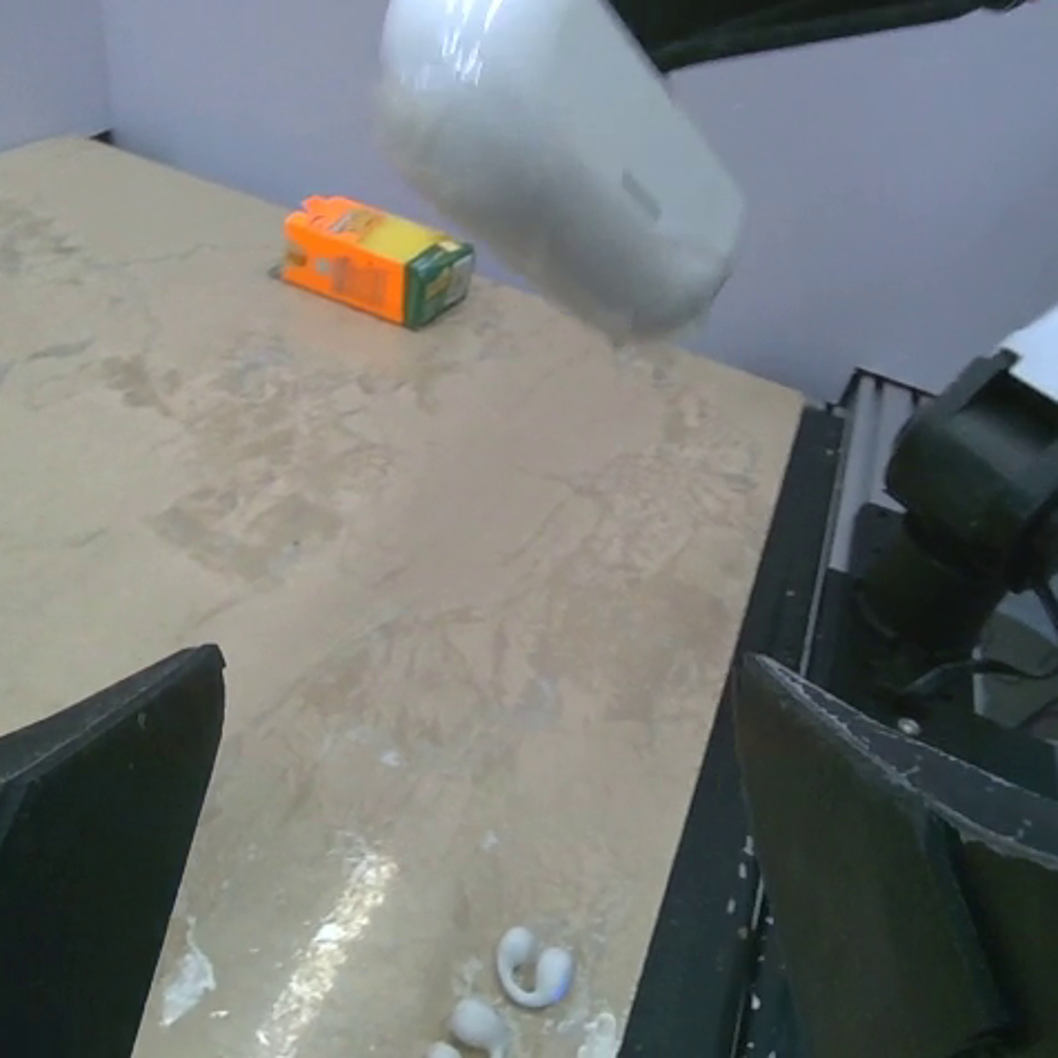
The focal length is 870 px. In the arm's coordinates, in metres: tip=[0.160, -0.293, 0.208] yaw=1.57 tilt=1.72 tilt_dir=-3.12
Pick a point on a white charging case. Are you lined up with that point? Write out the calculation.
White charging case: pixel (530, 114)
Where the gripper would land if lowered vertically: below the picture
Offset right in the picture ≈ -0.004 m
Offset up in the picture ≈ 0.004 m
Picture right, in the arm's axes = (cos(yaw), sin(yaw)) = (cos(1.57), sin(1.57)) = (0.001, 1.000)
Picture up, in the arm's axes = (-sin(yaw), cos(yaw)) = (-1.000, 0.001)
Move = offset right × picture right + offset up × picture up = -0.004 × (0.001, 1.000) + 0.004 × (-1.000, 0.001) = (-0.004, -0.004) m
Goal = tip + move = (0.160, -0.293) + (-0.004, -0.004) = (0.156, -0.297) m
Length of the move = √((-0.004)² + (-0.004)²) = 0.006 m
Lined up (within 0.02 m)? 0.006 < 0.02, so yes
